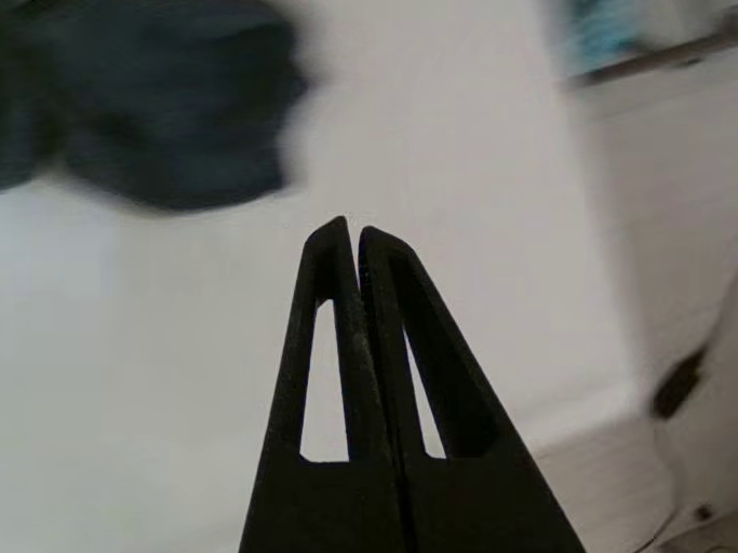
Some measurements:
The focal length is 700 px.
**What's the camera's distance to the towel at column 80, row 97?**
0.252 meters.

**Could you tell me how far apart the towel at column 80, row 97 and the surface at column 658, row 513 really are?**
1.357 meters.

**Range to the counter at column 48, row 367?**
0.289 meters.

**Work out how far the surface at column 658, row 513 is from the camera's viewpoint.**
1.334 meters.

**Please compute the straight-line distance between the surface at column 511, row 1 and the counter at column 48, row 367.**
0.264 meters.

